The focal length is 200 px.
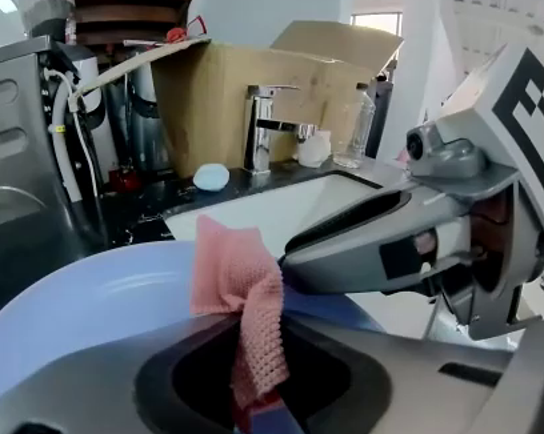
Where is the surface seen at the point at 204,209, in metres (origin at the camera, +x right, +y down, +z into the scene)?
(-0.102, -0.011, 0.294)

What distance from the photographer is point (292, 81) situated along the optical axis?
390 mm

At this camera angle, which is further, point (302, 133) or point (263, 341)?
point (302, 133)

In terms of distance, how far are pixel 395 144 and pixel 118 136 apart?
2122 millimetres

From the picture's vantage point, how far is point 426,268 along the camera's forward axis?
0.087m

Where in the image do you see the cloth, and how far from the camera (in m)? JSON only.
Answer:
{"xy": [243, 301], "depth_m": 0.096}

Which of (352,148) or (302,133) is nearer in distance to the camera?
(302,133)

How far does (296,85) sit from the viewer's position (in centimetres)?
40.2

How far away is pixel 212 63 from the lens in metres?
0.302

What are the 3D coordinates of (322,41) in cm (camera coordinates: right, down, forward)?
(21.4, -70.3, 65.4)

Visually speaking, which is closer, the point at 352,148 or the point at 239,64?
the point at 239,64

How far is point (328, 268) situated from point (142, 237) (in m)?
0.198

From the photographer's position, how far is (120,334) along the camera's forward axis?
10.7cm

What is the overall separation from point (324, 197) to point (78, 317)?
19.48 inches

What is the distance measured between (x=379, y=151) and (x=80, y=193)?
1800 mm

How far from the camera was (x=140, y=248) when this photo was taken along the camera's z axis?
0.136 m

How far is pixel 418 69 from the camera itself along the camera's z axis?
1.048 metres

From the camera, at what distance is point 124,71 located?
20.4cm
